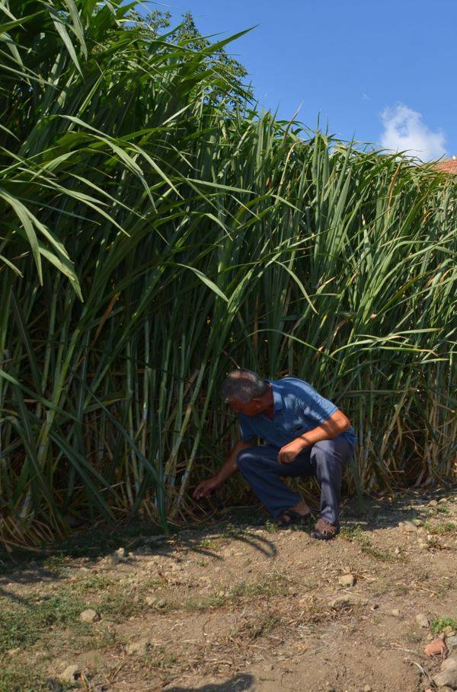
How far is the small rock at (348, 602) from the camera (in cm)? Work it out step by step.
Opposite edges: (328, 604), (365, 598)
Physical span ≈ 12.7 cm
Span in pixels = √((365 − 328)² + (604 − 598)²) = 37 px
Focal length ≈ 740 px
Depth = focal length × physical span / span in pixels = 740 × 12.7 / 37 = 254.0 cm
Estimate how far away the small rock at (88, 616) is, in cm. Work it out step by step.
Opposite edges: (79, 616), (100, 616)
Physical span ≈ 6.5 cm
Span in pixels = 100 − 79 = 21 px
Depth = focal length × physical span / span in pixels = 740 × 6.5 / 21 = 229.0 cm
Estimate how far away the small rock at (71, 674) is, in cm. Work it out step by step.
Opposite edges: (60, 674), (80, 674)
Physical span ≈ 5.4 cm
Span in pixels = 80 − 60 = 20 px
Depth = focal length × physical span / span in pixels = 740 × 5.4 / 20 = 199.8 cm
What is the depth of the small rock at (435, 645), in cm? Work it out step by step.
Opposite edges: (424, 647), (446, 647)
Physical span ≈ 6.6 cm
Span in pixels = 446 − 424 = 22 px
Depth = focal length × physical span / span in pixels = 740 × 6.6 / 22 = 222.0 cm
